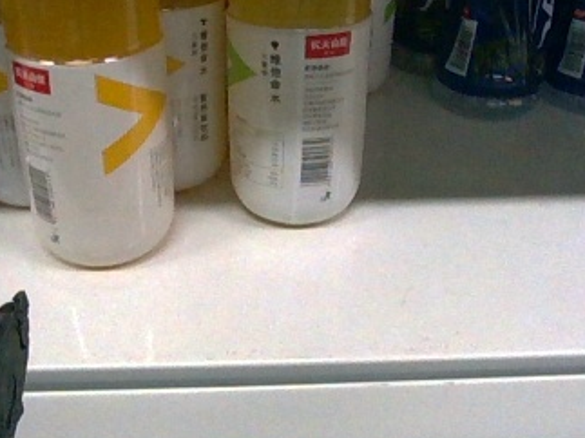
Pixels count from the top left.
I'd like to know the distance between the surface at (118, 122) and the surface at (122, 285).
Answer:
About 74 mm apart.
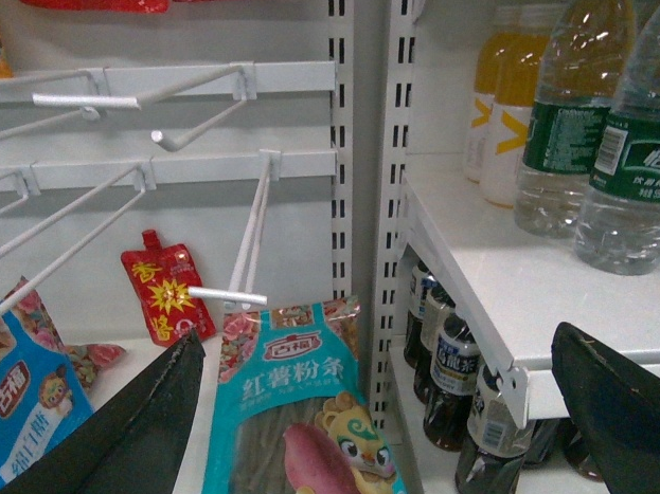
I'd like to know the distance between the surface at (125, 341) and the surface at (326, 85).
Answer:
About 465 mm apart.
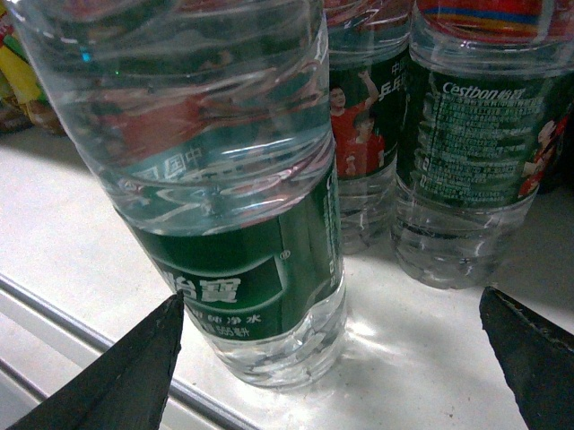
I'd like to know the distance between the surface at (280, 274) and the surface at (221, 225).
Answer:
About 24 mm apart.
